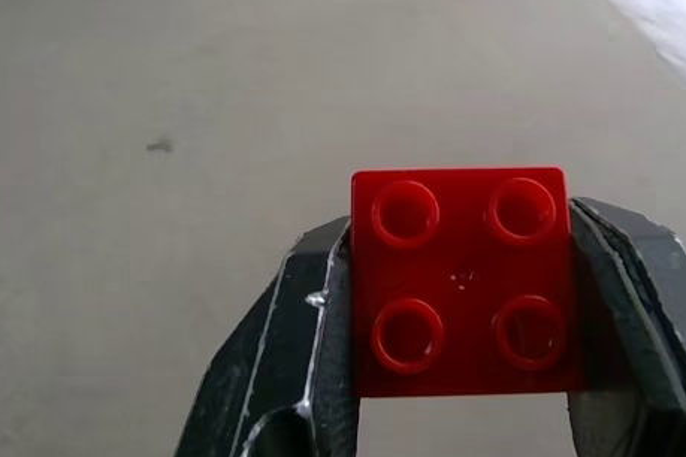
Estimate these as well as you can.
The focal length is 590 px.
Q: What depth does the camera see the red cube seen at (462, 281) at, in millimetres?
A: Around 81 millimetres.
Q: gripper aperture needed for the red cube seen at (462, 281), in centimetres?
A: Around 3.0 centimetres.
